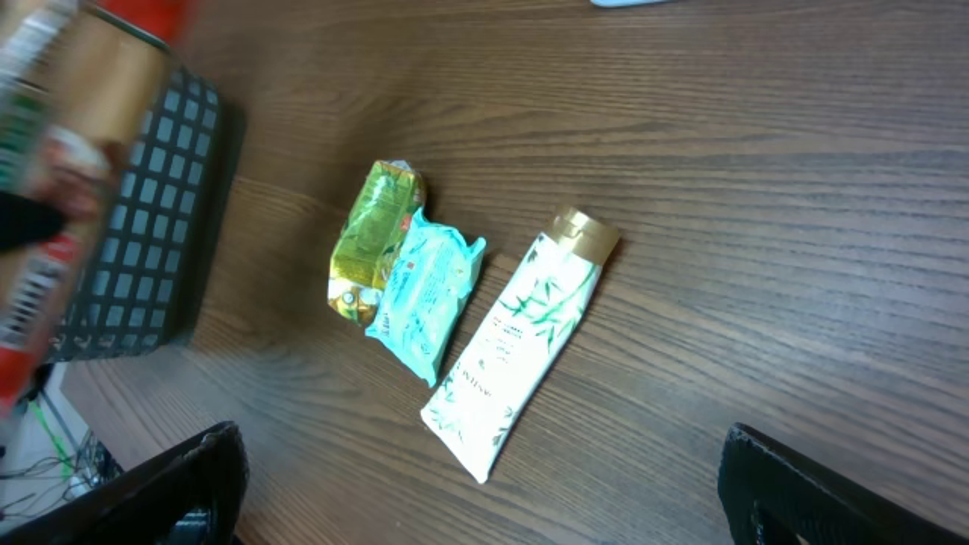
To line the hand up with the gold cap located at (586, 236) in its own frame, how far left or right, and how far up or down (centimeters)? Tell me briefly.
Move 6.9 centimetres to the right and 4.3 centimetres down.
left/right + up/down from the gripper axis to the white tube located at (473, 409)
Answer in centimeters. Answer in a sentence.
It's 0.7 centimetres to the left and 17.4 centimetres down in the gripper's frame.
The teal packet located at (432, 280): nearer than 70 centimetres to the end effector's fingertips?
Yes
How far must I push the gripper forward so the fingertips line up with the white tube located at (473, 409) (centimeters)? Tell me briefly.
About 21.7 centimetres, forward only.
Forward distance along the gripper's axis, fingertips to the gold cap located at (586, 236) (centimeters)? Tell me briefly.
23.3 centimetres.
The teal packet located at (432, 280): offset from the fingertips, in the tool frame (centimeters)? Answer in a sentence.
Move the gripper 4.2 centimetres to the left, 10.6 centimetres down and 29.5 centimetres forward.
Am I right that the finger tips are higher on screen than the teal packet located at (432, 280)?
No.
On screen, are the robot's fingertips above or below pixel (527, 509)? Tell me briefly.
The robot's fingertips appear above pixel (527, 509) in the camera image.
